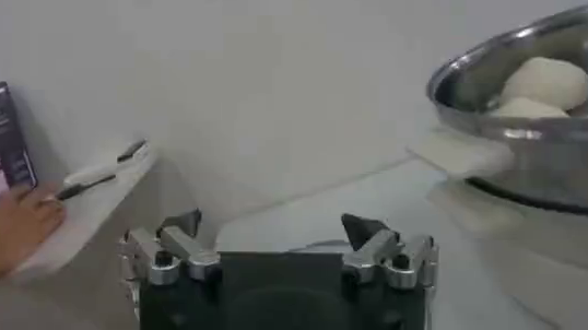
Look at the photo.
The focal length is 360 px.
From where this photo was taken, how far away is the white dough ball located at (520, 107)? Approx. 31.0cm
